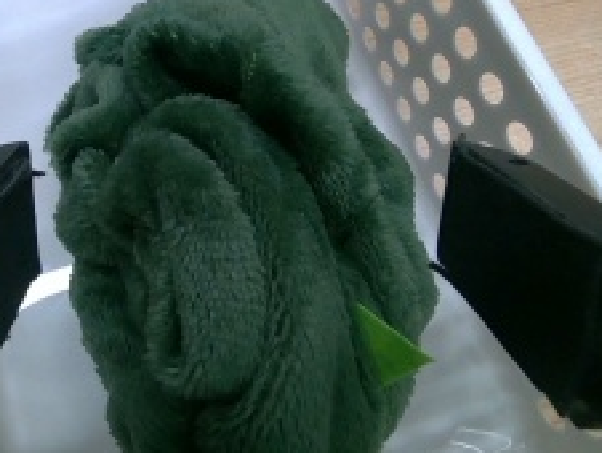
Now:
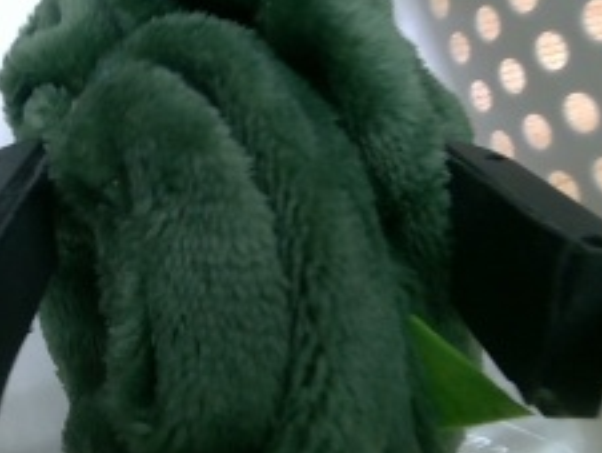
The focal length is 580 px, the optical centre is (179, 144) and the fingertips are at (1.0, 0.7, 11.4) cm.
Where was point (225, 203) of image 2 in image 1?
[223, 220]
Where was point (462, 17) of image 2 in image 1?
[403, 85]
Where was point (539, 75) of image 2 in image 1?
[458, 130]
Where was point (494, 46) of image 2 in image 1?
[426, 108]
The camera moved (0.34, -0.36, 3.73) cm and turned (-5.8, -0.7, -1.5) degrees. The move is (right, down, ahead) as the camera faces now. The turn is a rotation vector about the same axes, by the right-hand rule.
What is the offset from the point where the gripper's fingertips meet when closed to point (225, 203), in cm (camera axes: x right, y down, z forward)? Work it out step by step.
Same point in image 1: (223, 220)
Lens distortion: small
With the camera's turn undone = (223, 220) rotated by (5.8, 0.7, 1.5) degrees = (229, 162)
Parallax in y = 162 - 203 = -41 px
Pixels from centre = 162 - 144 = 18 px
Depth = (focal length × move down - pixels from centre × move ahead) / parallax = (580 × (-0.36) - 18 × 3.73) / (-41) = (-208.8 - 67.14) / (-41) = -275.94 / (-41) = 6.7 cm
Right of the camera = (x - centre x) × depth / focal length = (225 - 179) × 6.7 / 580 = 0.5 cm
Down from the camera = (y - centre y) × depth / focal length = (203 - 144) × 6.7 / 580 = 0.7 cm
Offset = (right, down, depth) - fingertips = (0.5, 0.7, 6.7) - (1.0, 0.7, 11.4) = (-0.5, 0.0, -4.7) cm
Between the fingers? maybe
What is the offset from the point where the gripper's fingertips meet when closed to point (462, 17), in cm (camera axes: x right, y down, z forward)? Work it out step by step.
Same point in image 1: (403, 85)
Lens distortion: small
With the camera's turn undone = (403, 85) rotated by (5.8, 0.7, 1.5) degrees = (417, 31)
Parallax in x = 417 - 462 = -45 px
Pixels from centre = 417 - 179 = 238 px
Depth = (focal length × move right - pixels from centre × move ahead) / parallax = (580 × 0.34 - 238 × 3.73) / (-45) = (197.2 - 887.74) / (-45) = -690.54 / (-45) = 15.3 cm
Right of the camera = (x - centre x) × depth / focal length = (462 - 179) × 15.3 / 580 = 7.5 cm
Down from the camera = (y - centre y) × depth / focal length = (17 - 144) × 15.3 / 580 = -3.4 cm
Offset = (right, down, depth) - fingertips = (7.5, -3.4, 15.3) - (1.0, 0.7, 11.4) = (6.5, -4.1, 3.9) cm
Between the fingers? no
